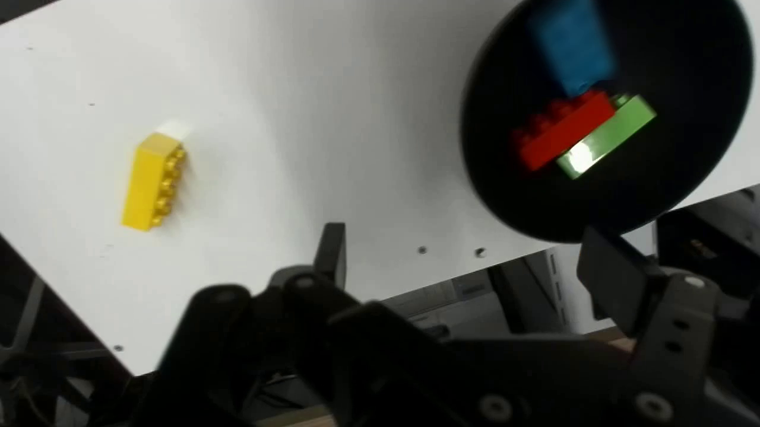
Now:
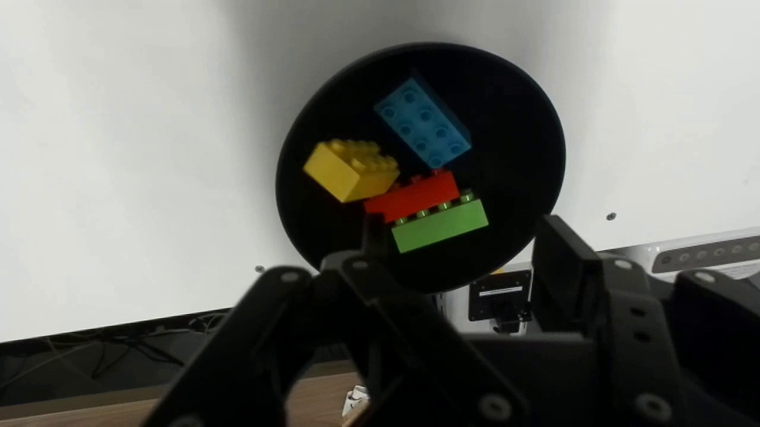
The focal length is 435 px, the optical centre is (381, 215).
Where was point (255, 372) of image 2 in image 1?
on the gripper
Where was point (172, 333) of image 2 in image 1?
[286, 379]
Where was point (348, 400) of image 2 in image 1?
hidden
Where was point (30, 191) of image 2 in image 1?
[223, 200]
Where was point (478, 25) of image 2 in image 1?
out of view
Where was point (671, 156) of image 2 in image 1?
out of view
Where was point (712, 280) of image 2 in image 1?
on the gripper
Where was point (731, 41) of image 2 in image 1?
out of view
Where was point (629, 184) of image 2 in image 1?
out of view
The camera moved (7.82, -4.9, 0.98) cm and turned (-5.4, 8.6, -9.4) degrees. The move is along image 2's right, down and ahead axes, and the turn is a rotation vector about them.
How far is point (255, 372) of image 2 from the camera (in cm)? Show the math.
Same point in image 1: it moves with the camera, so can't triangulate
Depth by eye ≈ 8.3 cm
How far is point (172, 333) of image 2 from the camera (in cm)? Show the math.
Same point in image 1: (286, 379)
Lens distortion: small
With the camera's turn undone = (286, 379) rotated by (5.4, -8.6, 9.4) degrees = (196, 317)
Shift in x = 196 - 172 = 24 px
Pixels from centre = 196 - 381 = -185 px
Depth = (focal length * move right - pixels from centre * move ahead) / shift = (435 * 7.82 - (-185) * 0.98) / 24 = (3401.7 - (-181.3)) / 24 = 3583 / 24 = 149.3 cm
